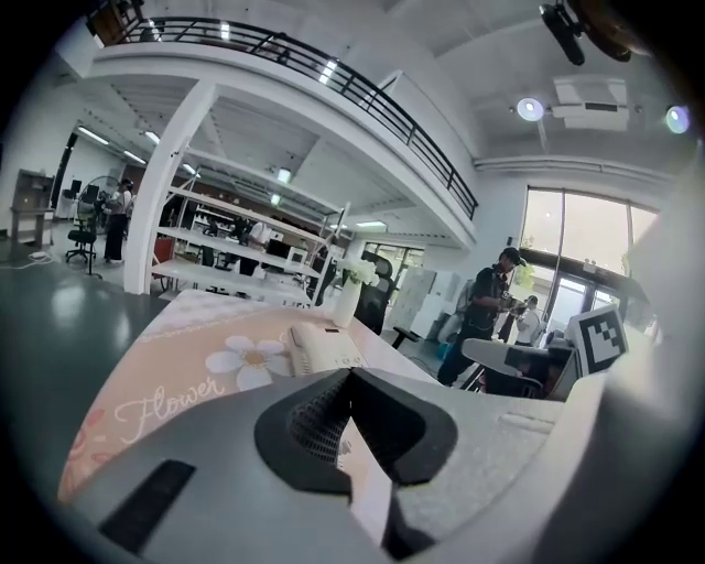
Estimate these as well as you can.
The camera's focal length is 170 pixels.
| the telephone at column 320, row 347 depth from viewpoint | 0.27 m |
| viewer distance to point column 503, row 231 | 2.80 m |
| point column 429, row 218 z distance from camera | 3.30 m |
| point column 280, row 288 camera depth | 2.11 m |
